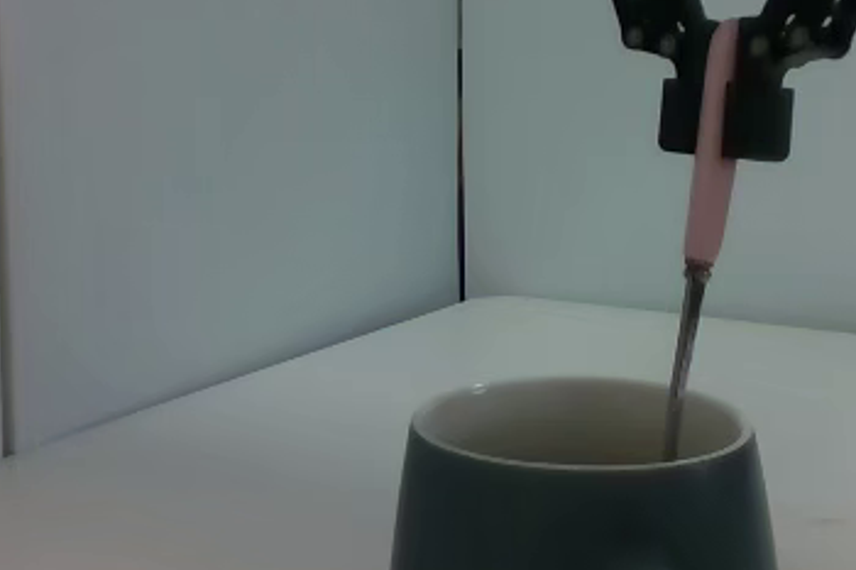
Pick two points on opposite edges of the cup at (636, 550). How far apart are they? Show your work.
Actual span ≈ 8.2 cm
Endpoints: (392, 550), (774, 550)
Span in the image = 774 − 392 = 382 px
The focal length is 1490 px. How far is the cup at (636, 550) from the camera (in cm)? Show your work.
Depth = focal length × actual span / span in the image = 1490 × 8.2 / 382 = 32.0 cm
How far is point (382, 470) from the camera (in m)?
0.614
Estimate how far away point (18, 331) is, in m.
0.644
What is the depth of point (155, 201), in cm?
71.5
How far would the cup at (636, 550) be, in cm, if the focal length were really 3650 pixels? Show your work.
Depth = focal length × actual span / span in the image = 3650 × 8.2 / 382 = 78.4 cm
